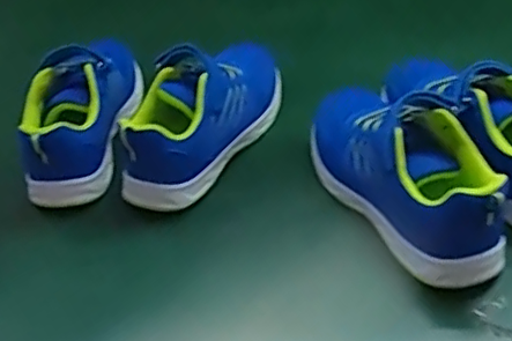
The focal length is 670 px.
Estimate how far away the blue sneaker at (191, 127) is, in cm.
62.8
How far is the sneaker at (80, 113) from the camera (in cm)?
64.9
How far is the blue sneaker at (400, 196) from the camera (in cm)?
53.7
